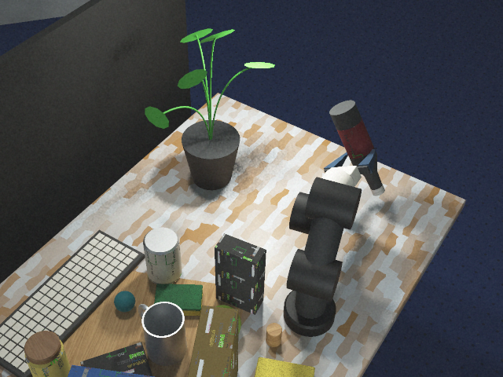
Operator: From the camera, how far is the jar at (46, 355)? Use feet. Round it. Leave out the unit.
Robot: 4
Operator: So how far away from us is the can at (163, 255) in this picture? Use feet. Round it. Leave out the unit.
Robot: 4
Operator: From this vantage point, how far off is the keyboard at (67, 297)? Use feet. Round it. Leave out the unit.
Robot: 5
